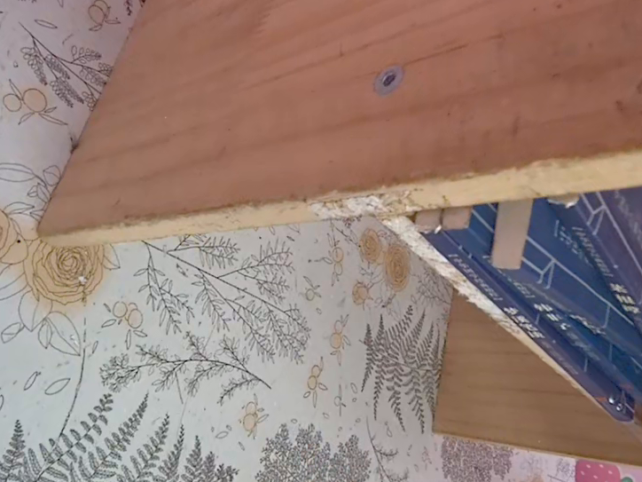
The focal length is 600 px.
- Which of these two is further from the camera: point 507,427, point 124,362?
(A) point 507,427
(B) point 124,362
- (A)
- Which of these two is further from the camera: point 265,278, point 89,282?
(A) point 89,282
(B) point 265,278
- (B)
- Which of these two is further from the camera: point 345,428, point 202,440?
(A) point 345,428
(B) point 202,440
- (A)
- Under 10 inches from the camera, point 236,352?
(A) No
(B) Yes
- (A)
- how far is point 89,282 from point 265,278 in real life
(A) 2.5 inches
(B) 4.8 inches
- (B)
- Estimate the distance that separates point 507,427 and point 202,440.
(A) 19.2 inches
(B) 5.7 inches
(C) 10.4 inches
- (C)
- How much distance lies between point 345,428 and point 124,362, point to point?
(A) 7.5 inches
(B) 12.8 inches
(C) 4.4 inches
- (A)
